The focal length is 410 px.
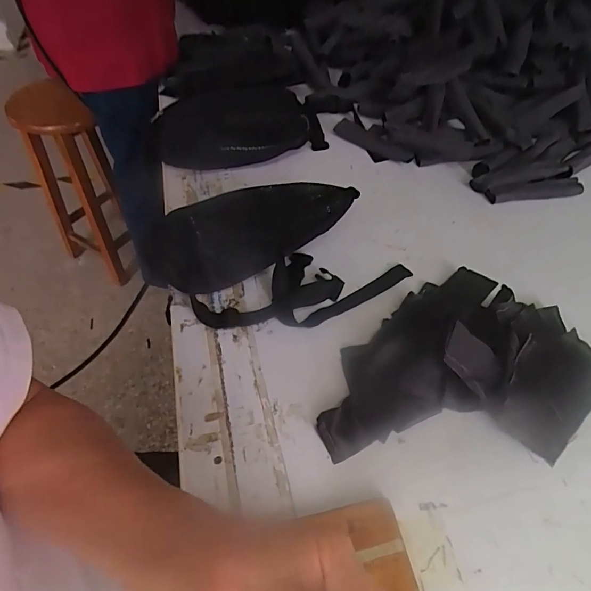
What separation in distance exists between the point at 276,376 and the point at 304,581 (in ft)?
0.941

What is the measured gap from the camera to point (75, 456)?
0.257m

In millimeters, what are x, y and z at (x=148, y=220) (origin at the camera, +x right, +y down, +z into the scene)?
(-472, -241, 1315)

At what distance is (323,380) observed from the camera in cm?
45.4

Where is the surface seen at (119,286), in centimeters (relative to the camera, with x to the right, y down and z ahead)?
(-69.9, -3.7, 162.6)

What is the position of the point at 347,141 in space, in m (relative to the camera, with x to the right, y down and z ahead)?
(0.098, -0.289, 0.766)

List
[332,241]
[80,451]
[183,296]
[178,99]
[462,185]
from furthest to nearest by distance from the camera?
1. [178,99]
2. [462,185]
3. [332,241]
4. [183,296]
5. [80,451]

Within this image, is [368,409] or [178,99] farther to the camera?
[178,99]

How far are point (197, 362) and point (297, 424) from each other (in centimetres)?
13.7

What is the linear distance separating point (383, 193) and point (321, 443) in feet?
1.394

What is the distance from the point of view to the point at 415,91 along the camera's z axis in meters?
0.750

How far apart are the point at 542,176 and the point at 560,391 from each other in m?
0.390

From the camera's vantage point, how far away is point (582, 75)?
2.466ft

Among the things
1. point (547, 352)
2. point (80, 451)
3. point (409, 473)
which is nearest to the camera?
point (80, 451)

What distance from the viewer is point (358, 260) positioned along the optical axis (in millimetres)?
567

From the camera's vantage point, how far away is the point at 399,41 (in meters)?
0.823

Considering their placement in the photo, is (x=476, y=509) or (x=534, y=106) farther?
(x=534, y=106)

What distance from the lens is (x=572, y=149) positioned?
28.42 inches

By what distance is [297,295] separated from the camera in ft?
1.691

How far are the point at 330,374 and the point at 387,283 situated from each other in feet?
0.526

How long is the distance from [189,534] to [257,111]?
0.699m

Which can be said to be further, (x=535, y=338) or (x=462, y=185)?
(x=462, y=185)

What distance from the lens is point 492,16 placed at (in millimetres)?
731
